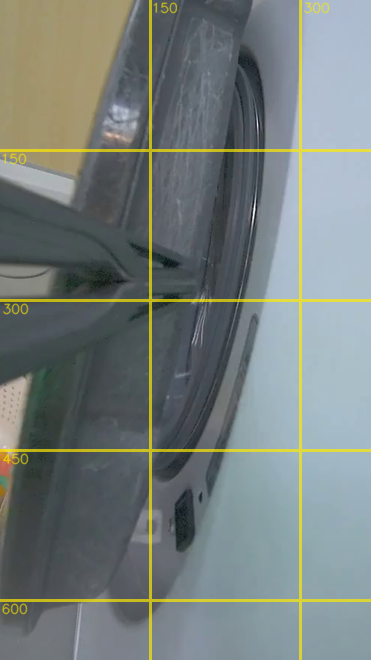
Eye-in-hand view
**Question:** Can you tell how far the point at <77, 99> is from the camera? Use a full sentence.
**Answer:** Seen from the camera, the point at <77, 99> lies at a depth of 39.5 inches.

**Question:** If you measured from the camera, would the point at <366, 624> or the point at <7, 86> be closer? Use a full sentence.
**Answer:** Of the point at <7, 86> and the point at <366, 624>, the one nearer the lens is the point at <366, 624>.

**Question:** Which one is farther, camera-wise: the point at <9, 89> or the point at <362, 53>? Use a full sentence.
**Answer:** Of the point at <9, 89> and the point at <362, 53>, the one sitting further away is the point at <9, 89>.

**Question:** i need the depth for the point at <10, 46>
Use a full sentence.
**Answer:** From the lens, the point at <10, 46> is about 36.6 inches away.

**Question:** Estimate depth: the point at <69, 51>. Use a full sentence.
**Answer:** The distance between the lens and the point at <69, 51> is 36.3 inches.

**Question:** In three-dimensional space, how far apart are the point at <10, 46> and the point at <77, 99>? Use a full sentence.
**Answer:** The 3D distance between the point at <10, 46> and the point at <77, 99> comes to 8.6 inches.

